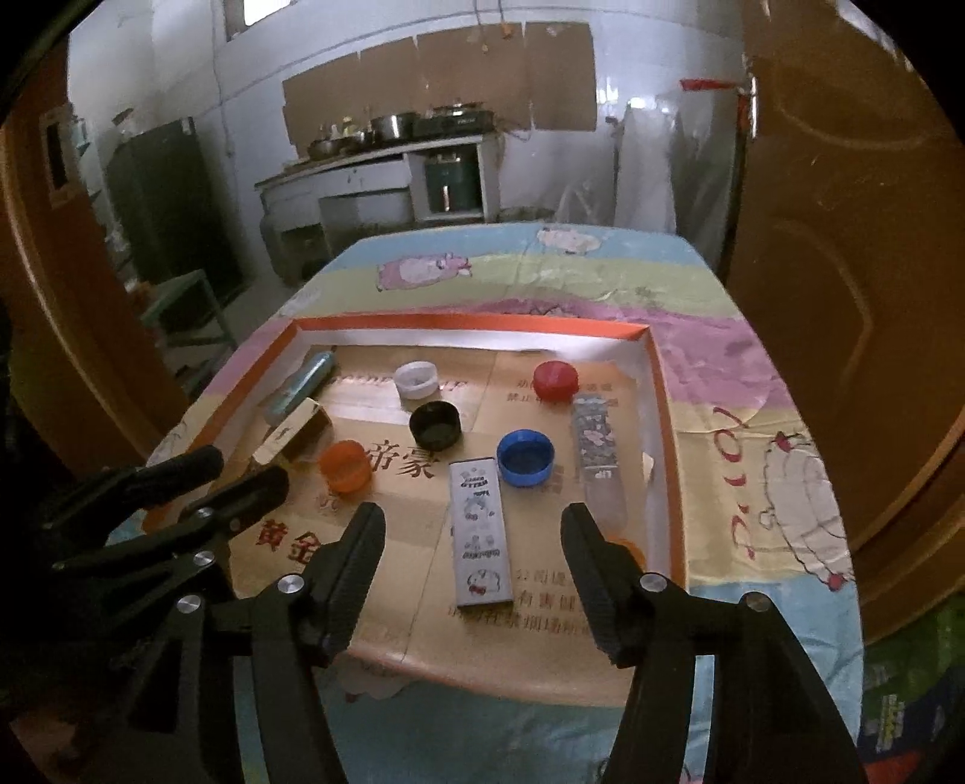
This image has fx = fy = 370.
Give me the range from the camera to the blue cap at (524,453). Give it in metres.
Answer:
0.195 m
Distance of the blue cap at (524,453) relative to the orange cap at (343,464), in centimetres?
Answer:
10.2 cm
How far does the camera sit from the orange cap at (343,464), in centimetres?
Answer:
20.3 cm
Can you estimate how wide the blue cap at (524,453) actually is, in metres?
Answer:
0.030 m
